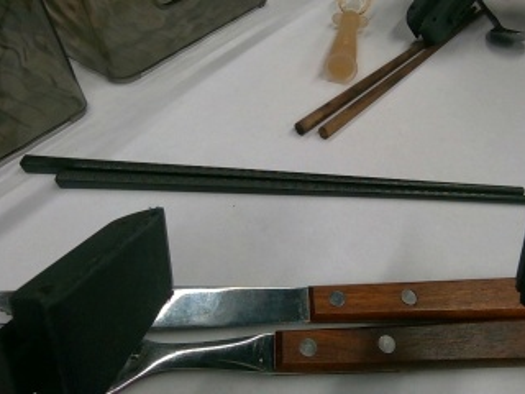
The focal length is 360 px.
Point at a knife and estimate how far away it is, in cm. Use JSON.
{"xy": [474, 299], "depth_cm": 13.3}
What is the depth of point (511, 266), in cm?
15.7
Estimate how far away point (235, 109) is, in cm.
20.0
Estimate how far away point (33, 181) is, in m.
0.154
